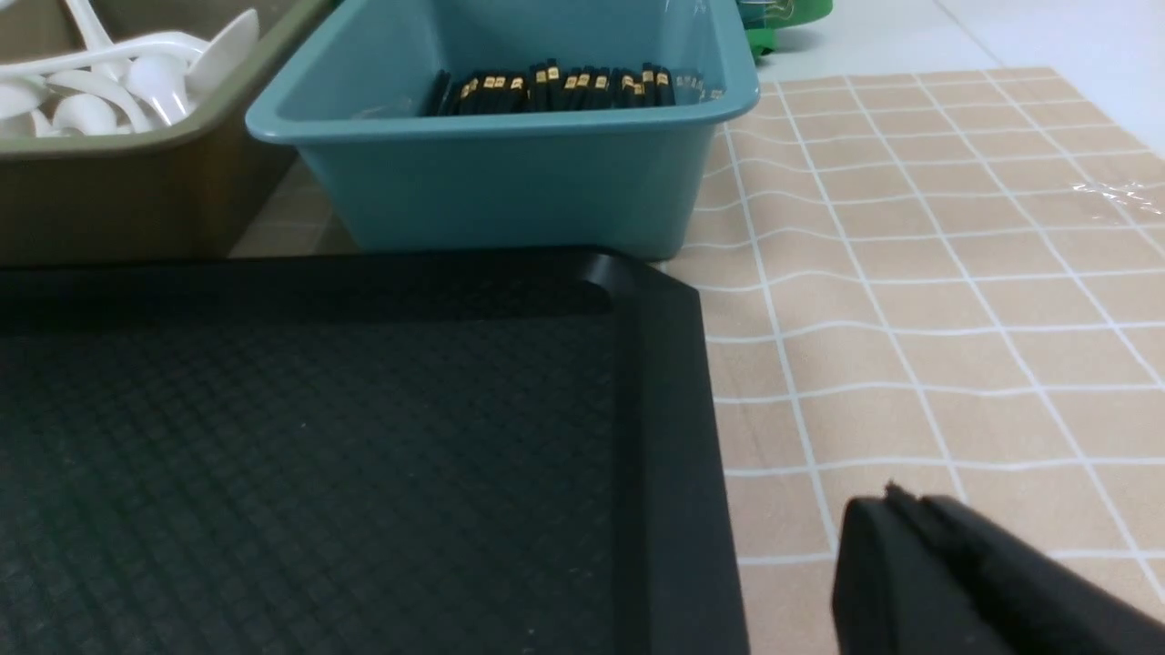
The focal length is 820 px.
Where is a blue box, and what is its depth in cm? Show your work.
Position in the image: (511, 181)
Edge pixels: (249, 130), (714, 130)
Apparent span = 714 - 249 = 465 px
Real span ≈ 20.1 cm
Depth = focal length · real span / apparent span = 820 · 20.1 / 465 = 35.4 cm
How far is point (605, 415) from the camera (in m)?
0.33
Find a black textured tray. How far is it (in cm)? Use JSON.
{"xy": [319, 454], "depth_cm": 31.9}
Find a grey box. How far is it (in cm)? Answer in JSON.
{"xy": [119, 195], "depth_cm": 38.0}
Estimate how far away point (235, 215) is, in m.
0.44
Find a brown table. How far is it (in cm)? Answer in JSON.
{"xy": [955, 318], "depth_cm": 37.1}
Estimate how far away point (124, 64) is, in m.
0.50
